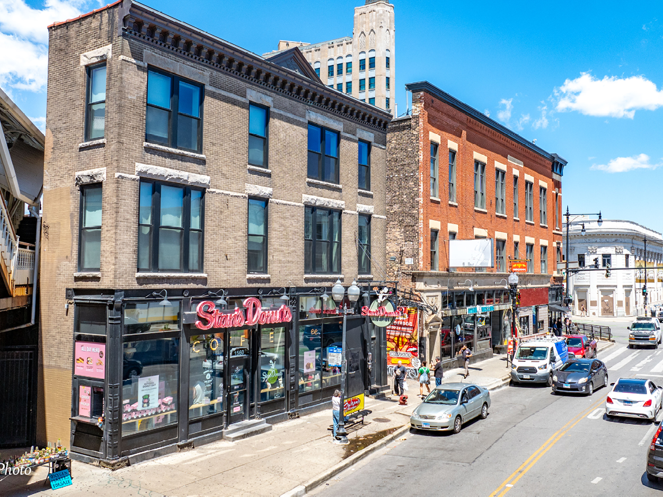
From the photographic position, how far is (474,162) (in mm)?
35996

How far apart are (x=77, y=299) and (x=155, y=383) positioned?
3.39m

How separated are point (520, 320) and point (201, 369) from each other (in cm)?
2975

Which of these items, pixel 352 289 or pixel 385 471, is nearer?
pixel 385 471

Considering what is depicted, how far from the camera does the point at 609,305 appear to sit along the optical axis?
7433 centimetres

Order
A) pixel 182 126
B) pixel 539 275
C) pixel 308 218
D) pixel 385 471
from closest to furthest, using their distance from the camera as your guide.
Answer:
pixel 385 471 < pixel 182 126 < pixel 308 218 < pixel 539 275

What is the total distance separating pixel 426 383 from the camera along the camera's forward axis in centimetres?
2560

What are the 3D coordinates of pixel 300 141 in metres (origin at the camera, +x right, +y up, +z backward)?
(-1.24, 4.30, -22.81)

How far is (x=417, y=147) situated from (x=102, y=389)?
2061cm

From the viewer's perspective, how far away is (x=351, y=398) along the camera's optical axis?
19.7 m

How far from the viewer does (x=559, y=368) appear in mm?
26779

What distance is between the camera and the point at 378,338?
26707 mm

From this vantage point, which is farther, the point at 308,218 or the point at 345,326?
the point at 308,218

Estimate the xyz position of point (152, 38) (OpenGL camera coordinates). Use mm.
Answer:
(-5424, 6365, -17483)

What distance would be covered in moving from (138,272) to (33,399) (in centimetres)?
534

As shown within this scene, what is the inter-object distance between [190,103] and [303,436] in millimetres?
11679

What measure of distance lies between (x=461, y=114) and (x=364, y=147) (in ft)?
35.7

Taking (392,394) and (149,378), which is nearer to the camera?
(149,378)

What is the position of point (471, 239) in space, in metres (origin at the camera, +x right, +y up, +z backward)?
(8.04, 0.50, -32.20)

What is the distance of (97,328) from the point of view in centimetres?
1671

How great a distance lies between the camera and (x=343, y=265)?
24674mm

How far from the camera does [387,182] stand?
32293 millimetres

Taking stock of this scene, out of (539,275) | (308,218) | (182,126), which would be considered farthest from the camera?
(539,275)
